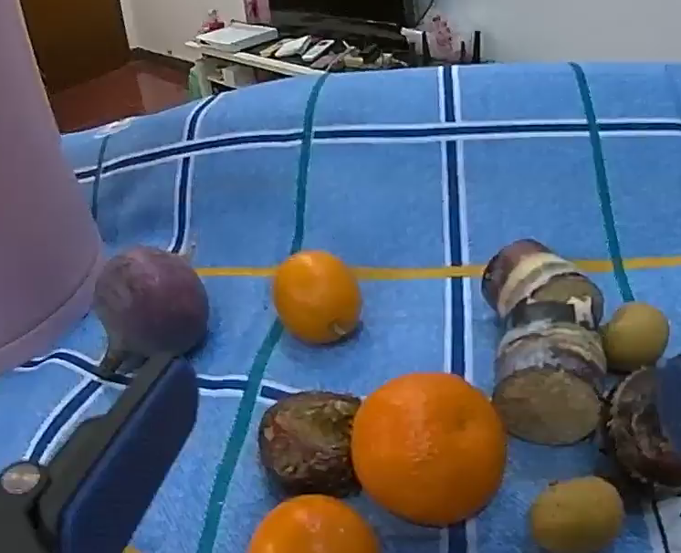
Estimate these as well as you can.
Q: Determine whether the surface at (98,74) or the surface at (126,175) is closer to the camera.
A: The surface at (126,175).
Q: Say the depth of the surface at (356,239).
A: 27.7 cm.
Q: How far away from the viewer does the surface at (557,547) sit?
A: 13.7 cm.
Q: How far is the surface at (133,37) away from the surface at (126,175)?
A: 436.2 cm.
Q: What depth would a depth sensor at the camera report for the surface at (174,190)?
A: 32.3 cm.
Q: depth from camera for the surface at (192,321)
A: 23.1 cm.
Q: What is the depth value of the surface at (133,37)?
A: 399.6 cm.
